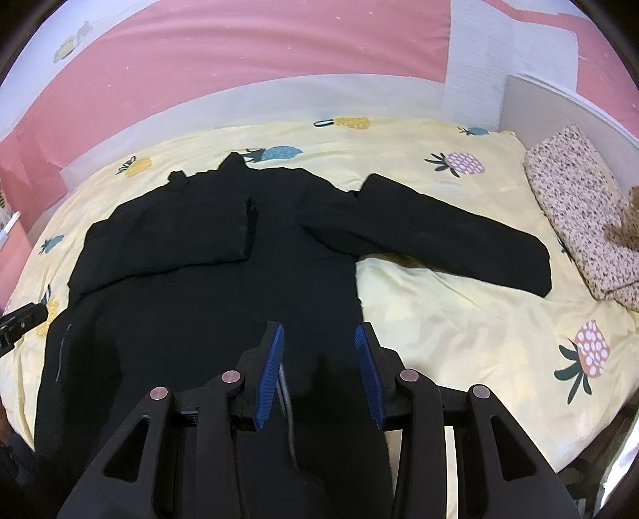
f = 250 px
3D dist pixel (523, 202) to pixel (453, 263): 0.399 meters
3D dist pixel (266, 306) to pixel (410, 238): 0.190 meters
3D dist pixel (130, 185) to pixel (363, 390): 0.776 meters
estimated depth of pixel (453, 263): 0.289 meters
